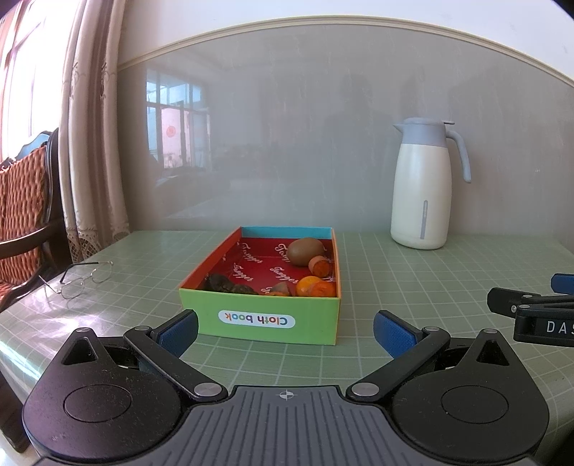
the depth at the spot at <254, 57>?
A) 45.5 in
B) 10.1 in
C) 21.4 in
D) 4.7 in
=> C
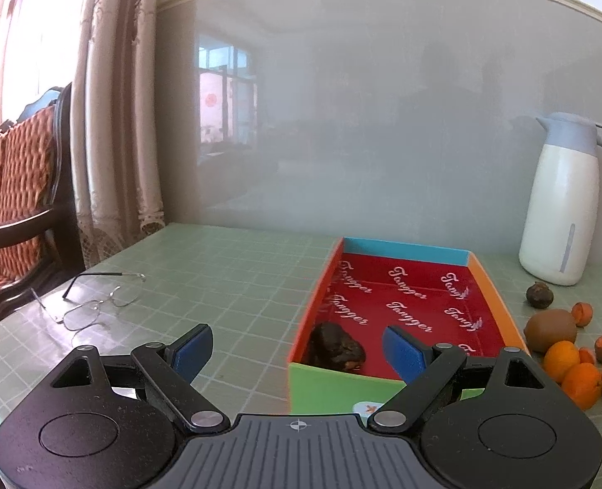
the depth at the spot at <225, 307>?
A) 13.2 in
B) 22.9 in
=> A
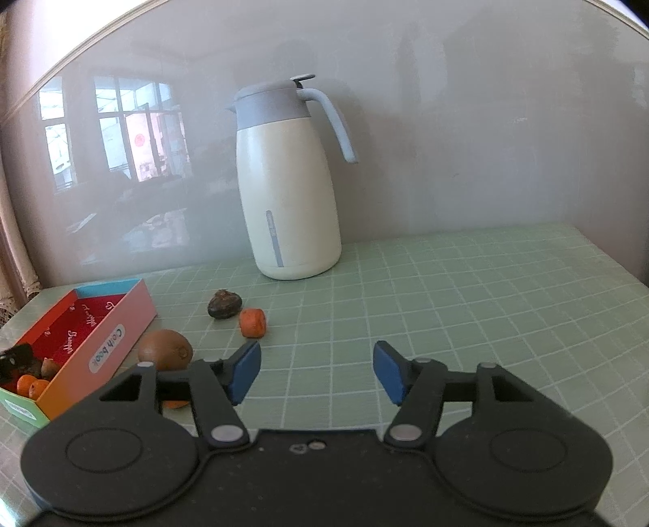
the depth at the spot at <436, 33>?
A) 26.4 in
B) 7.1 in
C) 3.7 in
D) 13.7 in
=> D
